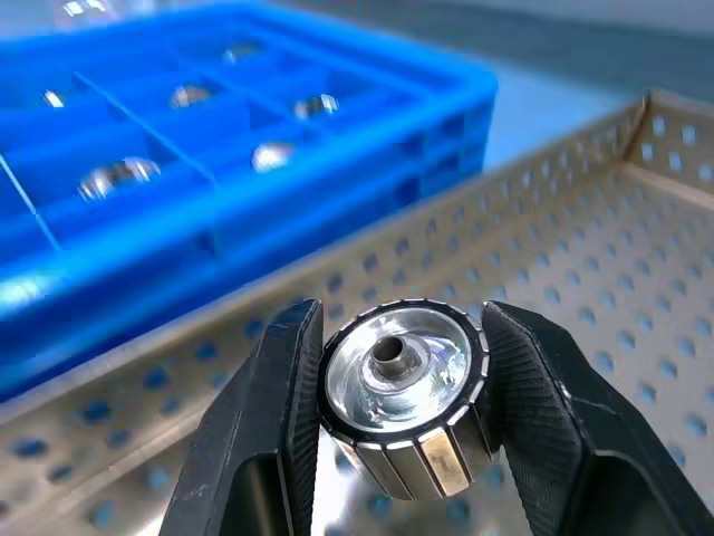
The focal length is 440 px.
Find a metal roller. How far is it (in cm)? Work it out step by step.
Position in the image: (405, 369)
Edge pixels: (401, 301), (405, 498)
Size in pixels = √((405 - 401)² + (498 - 301)²) = 197 px
Physical size ≈ 3.8 cm
Distance = focal length × physical size / size in pixels = 440 × 3.8 / 197 = 8.5 cm
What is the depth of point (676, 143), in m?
0.23
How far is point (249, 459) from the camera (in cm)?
5.6
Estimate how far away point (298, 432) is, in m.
0.06
